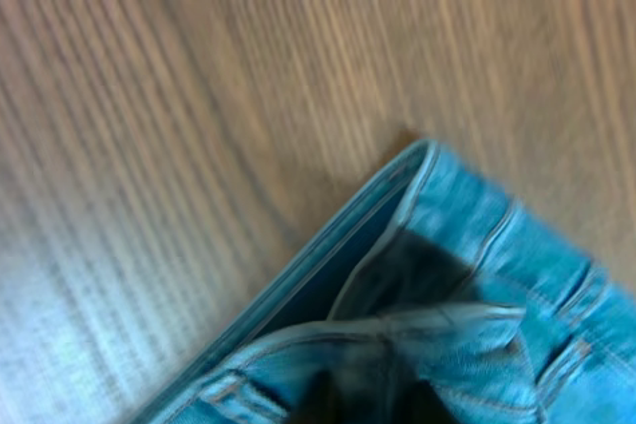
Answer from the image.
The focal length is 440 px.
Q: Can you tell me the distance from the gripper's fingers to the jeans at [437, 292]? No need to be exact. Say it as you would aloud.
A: three inches
